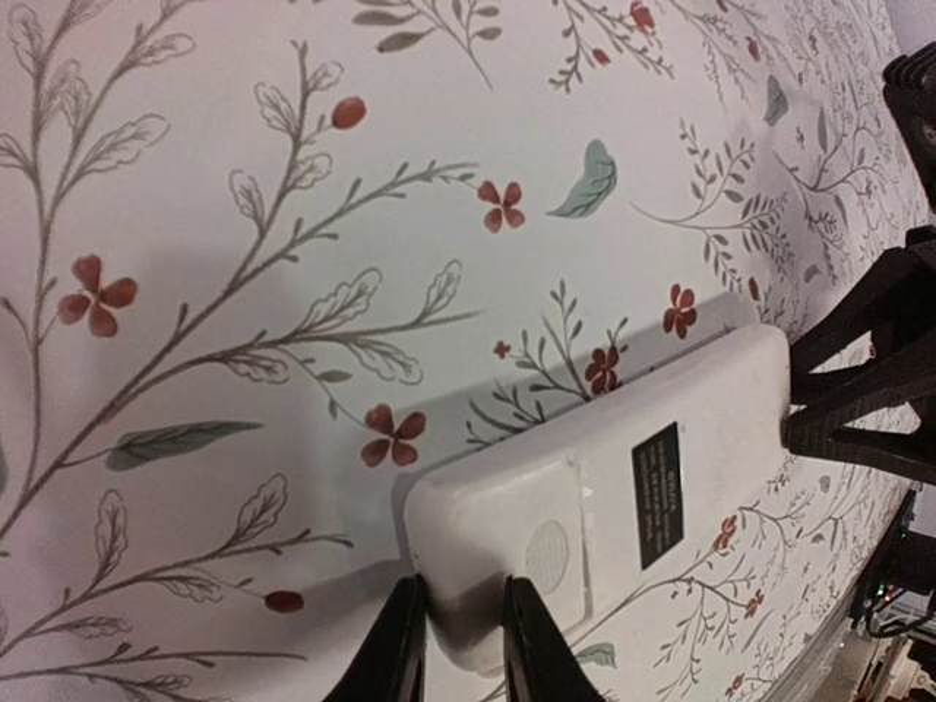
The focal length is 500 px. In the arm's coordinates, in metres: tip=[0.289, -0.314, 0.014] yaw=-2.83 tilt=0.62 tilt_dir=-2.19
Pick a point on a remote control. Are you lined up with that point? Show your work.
Remote control: at (686, 438)
Where the gripper would land if it went straight down: (465, 601)
Offset right in the picture ≈ 0.061 m
Offset up in the picture ≈ 0.027 m
Picture right, in the arm's axes = (cos(yaw), sin(yaw)) = (cos(-2.83), sin(-2.83)) = (-0.952, -0.307)
Picture up, in the arm's axes = (-sin(yaw), cos(yaw)) = (0.307, -0.952)
Move = offset right * picture right + offset up * picture up = 0.061 * (-0.952, -0.307) + 0.027 * (0.307, -0.952) = (-0.050, -0.044) m
Goal = tip + move = (0.289, -0.314) + (-0.050, -0.044) = (0.239, -0.358) m
Distance to move = sqrt((-0.050)^2 + (-0.044)^2) = 0.067 m
Lined up (within 0.02 m)? 0.067 >= 0.02, so no
